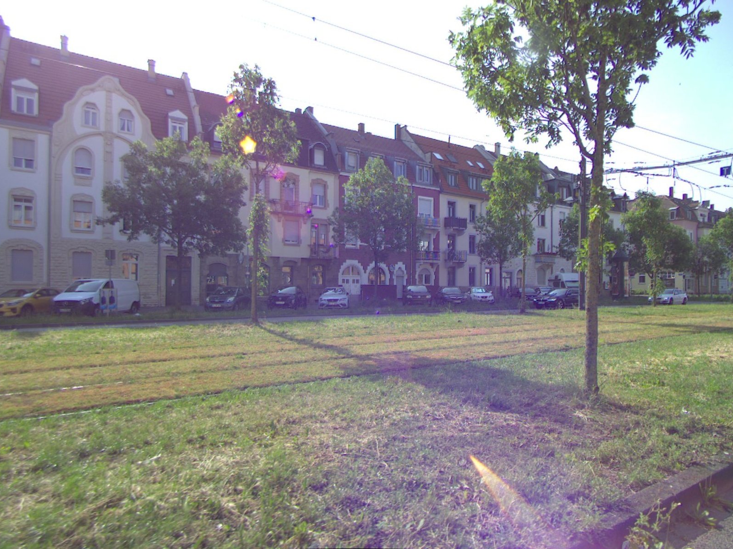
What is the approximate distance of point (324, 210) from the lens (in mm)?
39269

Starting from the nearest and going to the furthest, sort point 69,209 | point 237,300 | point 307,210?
point 237,300 < point 69,209 < point 307,210

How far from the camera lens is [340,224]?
110ft

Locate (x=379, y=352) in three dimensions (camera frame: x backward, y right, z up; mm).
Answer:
(-9143, 262, -1520)

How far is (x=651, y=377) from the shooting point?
21.7ft

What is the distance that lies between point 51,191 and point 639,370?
3256 centimetres

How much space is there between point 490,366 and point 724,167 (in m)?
15.6

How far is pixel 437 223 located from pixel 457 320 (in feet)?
99.6

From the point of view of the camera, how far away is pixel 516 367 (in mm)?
7413

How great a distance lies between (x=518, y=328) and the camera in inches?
557

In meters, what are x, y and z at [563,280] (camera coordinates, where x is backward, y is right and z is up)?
(-42.98, 18.54, -0.50)

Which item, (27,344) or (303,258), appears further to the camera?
(303,258)

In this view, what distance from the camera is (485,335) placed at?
12.1 meters

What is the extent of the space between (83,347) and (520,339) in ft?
33.1

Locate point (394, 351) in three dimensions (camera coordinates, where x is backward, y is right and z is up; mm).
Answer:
(-9270, 570, -1524)

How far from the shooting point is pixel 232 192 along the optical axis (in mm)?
25774

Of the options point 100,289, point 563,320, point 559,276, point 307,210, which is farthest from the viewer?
point 559,276

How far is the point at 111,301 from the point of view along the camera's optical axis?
1980cm

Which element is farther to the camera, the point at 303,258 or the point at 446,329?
the point at 303,258

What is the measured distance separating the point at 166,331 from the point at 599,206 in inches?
413

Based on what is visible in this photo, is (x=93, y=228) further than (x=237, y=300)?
Yes

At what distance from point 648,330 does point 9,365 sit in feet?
52.1

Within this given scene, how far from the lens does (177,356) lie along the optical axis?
27.5ft
